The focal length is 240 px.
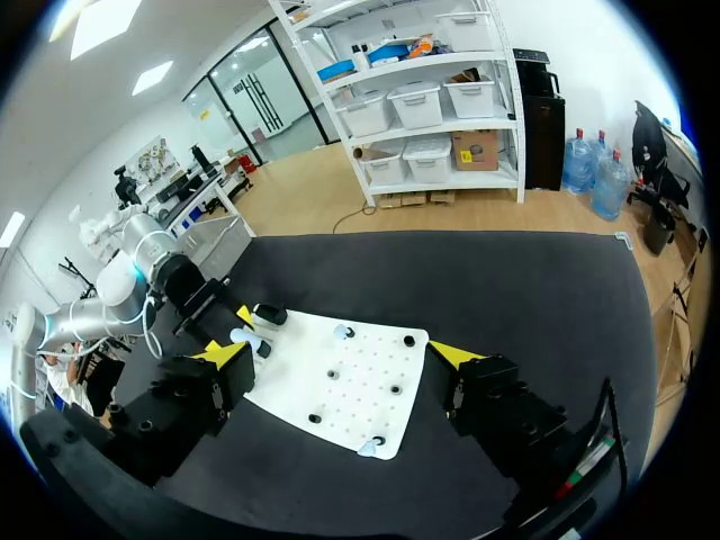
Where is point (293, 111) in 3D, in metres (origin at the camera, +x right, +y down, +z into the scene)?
(-0.855, -2.430, 3.209)

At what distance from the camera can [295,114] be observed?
127.39 inches

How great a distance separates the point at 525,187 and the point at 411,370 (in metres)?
1.782

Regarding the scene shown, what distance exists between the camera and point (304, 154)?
140.54 inches

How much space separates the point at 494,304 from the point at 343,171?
2498 mm

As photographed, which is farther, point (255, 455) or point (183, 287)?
point (183, 287)

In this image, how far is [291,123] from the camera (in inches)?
133.24

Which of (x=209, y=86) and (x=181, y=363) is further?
(x=209, y=86)

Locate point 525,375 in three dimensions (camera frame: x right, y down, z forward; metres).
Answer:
(0.195, 0.122, 0.181)

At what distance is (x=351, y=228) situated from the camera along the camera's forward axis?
1.759m

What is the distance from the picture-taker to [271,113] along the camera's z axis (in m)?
3.294

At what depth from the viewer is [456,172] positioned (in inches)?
58.06

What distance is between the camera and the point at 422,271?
33.5cm

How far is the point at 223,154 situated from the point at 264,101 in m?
1.626

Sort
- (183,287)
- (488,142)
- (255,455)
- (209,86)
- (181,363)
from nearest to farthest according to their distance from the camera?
(181,363) < (255,455) < (183,287) < (488,142) < (209,86)

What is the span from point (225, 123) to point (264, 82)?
4.343 ft

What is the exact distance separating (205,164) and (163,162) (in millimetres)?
1343

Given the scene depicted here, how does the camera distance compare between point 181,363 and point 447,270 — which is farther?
point 447,270

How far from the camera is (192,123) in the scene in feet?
11.931

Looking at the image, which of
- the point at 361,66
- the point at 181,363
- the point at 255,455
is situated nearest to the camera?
the point at 181,363

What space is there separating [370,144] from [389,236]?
1.394m

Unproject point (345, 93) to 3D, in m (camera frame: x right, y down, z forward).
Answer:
(-0.003, -1.350, 1.555)

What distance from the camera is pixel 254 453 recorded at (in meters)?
0.225
